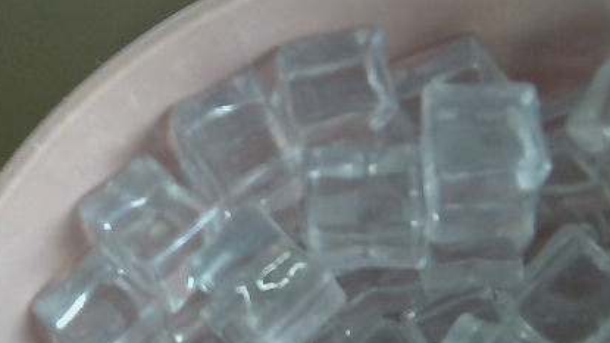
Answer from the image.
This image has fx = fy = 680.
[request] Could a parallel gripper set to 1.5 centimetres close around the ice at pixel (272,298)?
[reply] Nope
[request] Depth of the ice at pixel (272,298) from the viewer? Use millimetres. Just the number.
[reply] 139
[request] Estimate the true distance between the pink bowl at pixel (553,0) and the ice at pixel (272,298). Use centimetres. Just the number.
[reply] 7.6
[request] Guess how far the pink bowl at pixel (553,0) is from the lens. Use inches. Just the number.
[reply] 4.9
